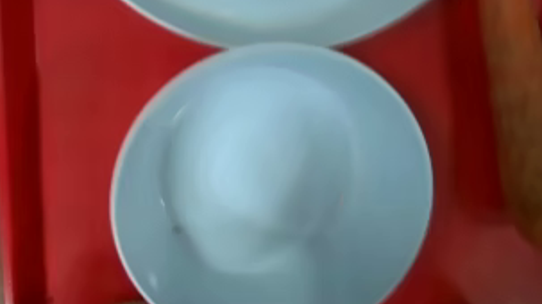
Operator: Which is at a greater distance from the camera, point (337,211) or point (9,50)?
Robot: point (337,211)
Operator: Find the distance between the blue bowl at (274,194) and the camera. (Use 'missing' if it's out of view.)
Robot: 25.8 cm
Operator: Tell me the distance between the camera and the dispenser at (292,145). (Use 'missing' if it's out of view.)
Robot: missing
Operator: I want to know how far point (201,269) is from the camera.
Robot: 25.2 cm
